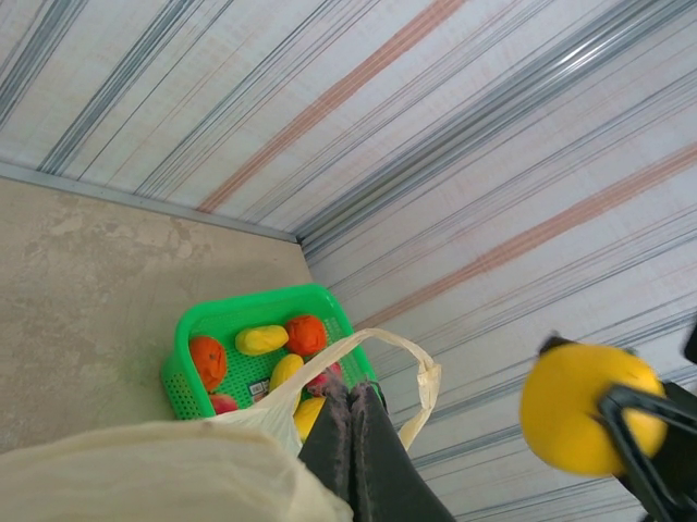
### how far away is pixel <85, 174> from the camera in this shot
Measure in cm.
61.0 centimetres or so.

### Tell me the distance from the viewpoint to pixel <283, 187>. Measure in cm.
I'd say 83.9 centimetres.

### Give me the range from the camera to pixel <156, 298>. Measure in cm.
59.8 centimetres or so.

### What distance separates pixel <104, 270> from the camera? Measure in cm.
About 55.3 centimetres.

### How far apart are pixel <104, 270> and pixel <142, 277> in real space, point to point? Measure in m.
It comes to 0.054 metres.

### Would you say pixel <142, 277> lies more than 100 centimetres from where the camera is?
nope

